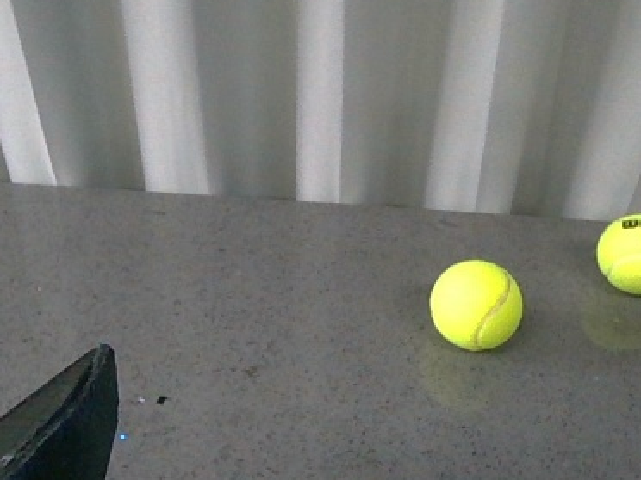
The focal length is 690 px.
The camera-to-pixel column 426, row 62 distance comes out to 621 mm.
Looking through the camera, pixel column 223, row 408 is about 453 mm away.
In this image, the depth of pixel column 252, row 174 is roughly 702 mm.
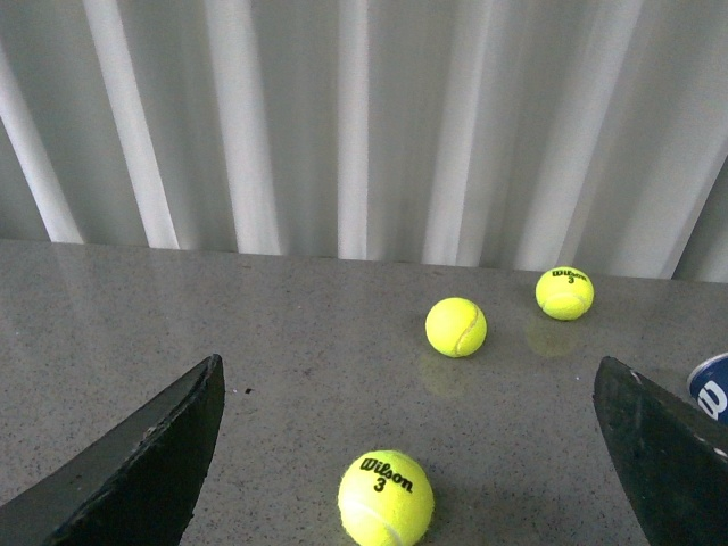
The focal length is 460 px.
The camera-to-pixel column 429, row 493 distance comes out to 314 mm.
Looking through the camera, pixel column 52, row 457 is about 381 mm away.
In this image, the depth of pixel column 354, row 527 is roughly 295 mm.
